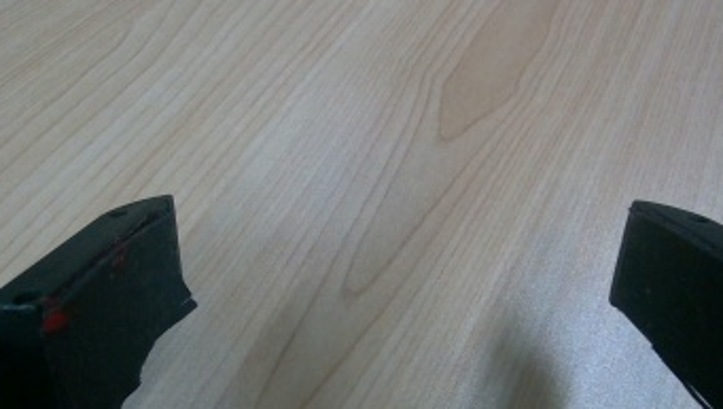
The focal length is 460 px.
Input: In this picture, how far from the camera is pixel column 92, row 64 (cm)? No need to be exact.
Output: Estimated at 17 cm.
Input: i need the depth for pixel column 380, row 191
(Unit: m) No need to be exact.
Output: Close to 0.14 m.
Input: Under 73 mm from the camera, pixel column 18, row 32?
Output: no
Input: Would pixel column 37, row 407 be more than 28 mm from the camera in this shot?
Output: yes
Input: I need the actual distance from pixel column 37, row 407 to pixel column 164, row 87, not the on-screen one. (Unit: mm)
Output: Best guess: 126 mm.
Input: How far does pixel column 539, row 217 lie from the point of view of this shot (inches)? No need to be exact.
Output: Looks like 5 in.
